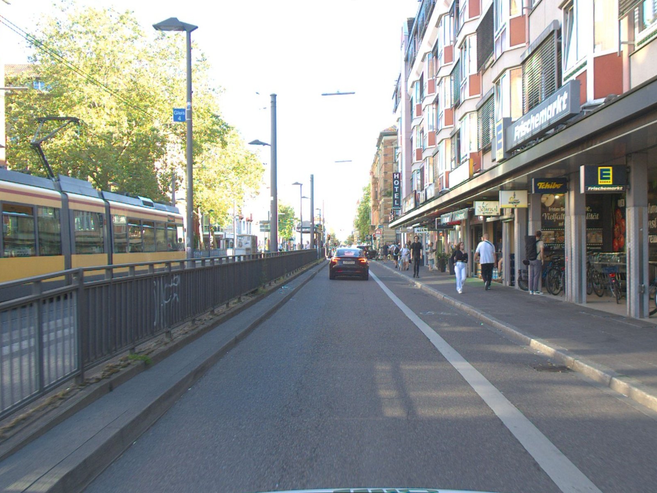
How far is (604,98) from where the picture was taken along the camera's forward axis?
13146 mm

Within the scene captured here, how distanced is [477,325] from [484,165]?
42.2 ft

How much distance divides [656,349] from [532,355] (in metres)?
1.74

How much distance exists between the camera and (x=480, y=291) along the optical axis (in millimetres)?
22704

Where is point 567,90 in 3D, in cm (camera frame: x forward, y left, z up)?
(1264, -461, 286)

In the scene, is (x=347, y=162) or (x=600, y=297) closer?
(x=600, y=297)

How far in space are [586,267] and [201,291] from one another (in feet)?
37.2

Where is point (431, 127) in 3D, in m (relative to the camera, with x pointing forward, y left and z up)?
(40.46, -6.31, 6.94)

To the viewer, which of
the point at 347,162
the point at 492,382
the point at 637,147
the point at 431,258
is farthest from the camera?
the point at 347,162

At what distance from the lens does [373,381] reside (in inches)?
306

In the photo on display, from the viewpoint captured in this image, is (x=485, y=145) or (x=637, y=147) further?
(x=485, y=145)

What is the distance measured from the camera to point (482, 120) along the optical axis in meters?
25.5

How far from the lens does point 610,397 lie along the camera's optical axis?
22.9 feet

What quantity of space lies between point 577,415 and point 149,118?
49795mm

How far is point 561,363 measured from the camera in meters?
9.10

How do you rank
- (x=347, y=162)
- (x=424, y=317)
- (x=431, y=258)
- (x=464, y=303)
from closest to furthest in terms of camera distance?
(x=424, y=317) < (x=464, y=303) < (x=431, y=258) < (x=347, y=162)

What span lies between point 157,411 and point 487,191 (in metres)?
17.1

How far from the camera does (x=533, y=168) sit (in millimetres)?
15798

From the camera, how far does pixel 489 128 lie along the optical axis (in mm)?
23972

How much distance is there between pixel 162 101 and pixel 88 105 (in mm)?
5390

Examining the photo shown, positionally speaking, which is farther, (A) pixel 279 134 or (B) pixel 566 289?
(A) pixel 279 134

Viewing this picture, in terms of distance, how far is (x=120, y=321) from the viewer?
6660 mm

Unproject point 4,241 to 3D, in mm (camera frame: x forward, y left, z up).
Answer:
(15711, 7548, 119)
